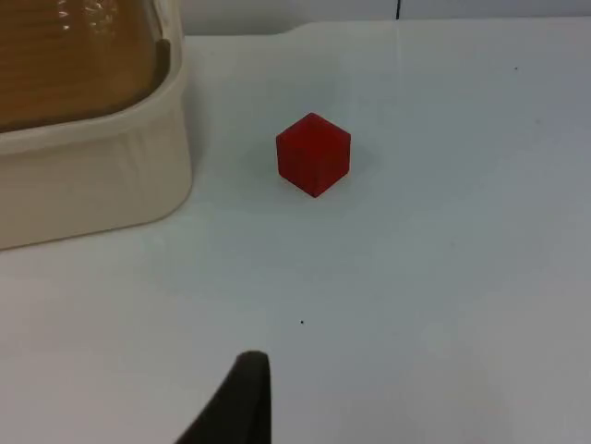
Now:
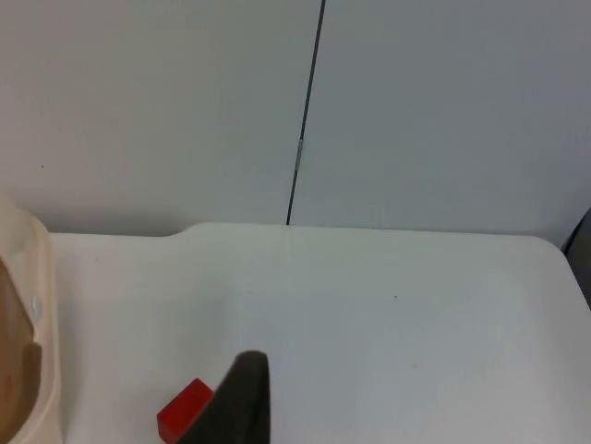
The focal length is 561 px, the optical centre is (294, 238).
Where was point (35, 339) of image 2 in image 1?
[164, 37]
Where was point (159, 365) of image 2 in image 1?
[276, 126]
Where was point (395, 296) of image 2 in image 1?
[516, 69]
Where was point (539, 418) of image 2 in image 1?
out of view
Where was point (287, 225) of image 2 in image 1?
[397, 19]
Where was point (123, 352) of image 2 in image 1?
[242, 117]
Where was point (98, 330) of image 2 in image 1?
[218, 103]
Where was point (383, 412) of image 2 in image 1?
[505, 155]
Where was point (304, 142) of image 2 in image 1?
out of view
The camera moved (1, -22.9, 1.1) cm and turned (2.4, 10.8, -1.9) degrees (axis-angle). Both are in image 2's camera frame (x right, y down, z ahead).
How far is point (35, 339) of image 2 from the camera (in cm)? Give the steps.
Match in image 1: (164, 37)
Lens distortion: small
Without the rotation = (164, 37) rotated by (-2.4, -10.8, 1.9) degrees = (56, 45)
Parallax in y = 45 − 339 = -294 px
Pixels from centre = 45 − 238 = -193 px
Depth = (focal length × move down − pixels from centre × move ahead) ÷ parallax = (561 × (-22.9) − (-193) × 1.1) ÷ (-294) = (-12846.9 − (-212.3)) ÷ (-294) = -12634.6 ÷ (-294) = 43.0 cm
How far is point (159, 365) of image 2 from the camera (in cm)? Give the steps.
Match in image 1: (276, 126)
Lens distortion: small
Without the rotation = (276, 126) rotated by (-2.4, -10.8, 1.9) degrees = (172, 146)
Parallax in y = 146 − 365 = -219 px
Pixels from centre = 146 − 238 = -92 px
Depth = (focal length × move down − pixels from centre × move ahead) ÷ parallax = (561 × (-22.9) − (-92) × 1.1) ÷ (-219) = (-12846.9 − (-101.2)) ÷ (-219) = -12745.7 ÷ (-219) = 58.2 cm
